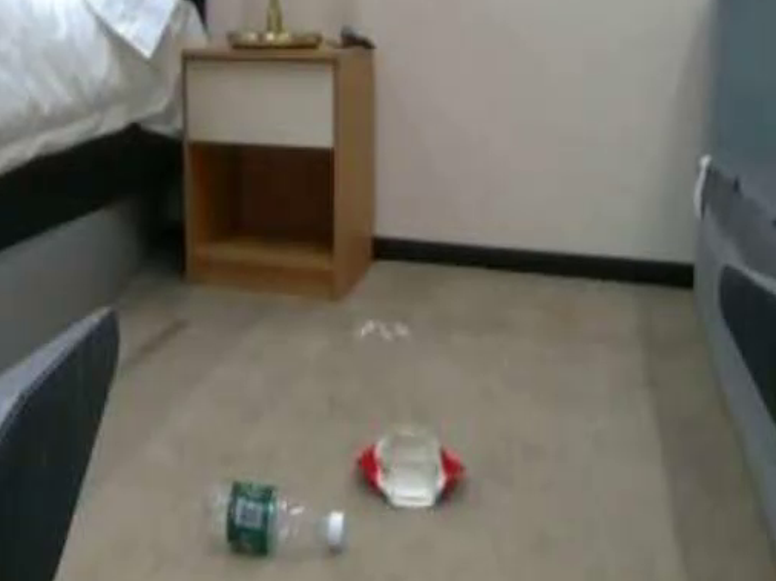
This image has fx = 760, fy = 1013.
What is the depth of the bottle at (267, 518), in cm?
99.3
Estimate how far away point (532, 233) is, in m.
1.962
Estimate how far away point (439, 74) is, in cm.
196.5
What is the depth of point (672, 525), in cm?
102.5
